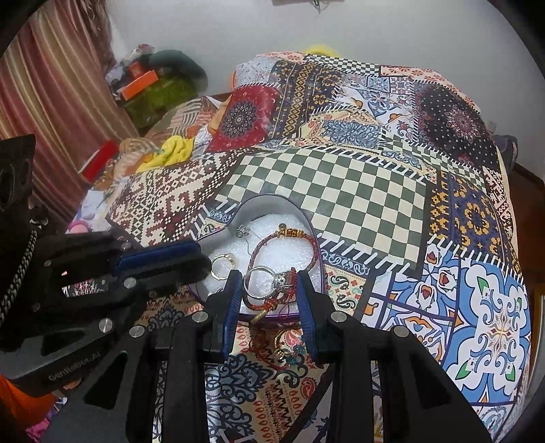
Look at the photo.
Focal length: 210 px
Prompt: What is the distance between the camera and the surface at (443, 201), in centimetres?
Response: In this image, the depth of the surface at (443, 201) is roughly 15.8 cm.

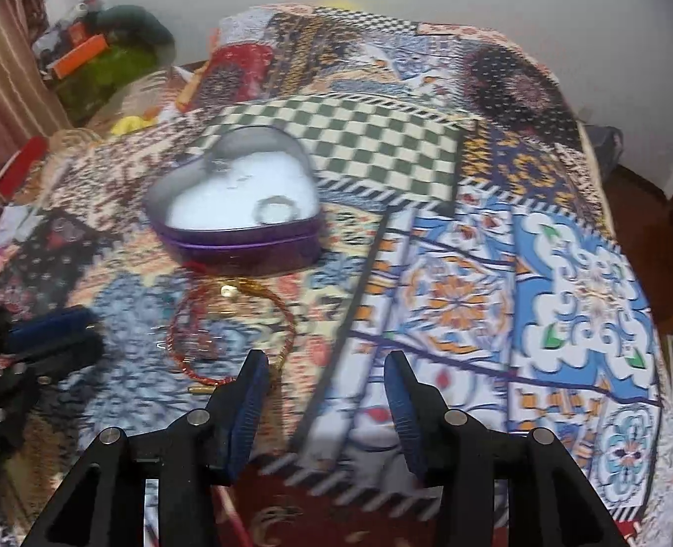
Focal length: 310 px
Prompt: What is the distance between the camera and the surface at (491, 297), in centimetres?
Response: In this image, the depth of the surface at (491, 297) is roughly 14.8 cm.

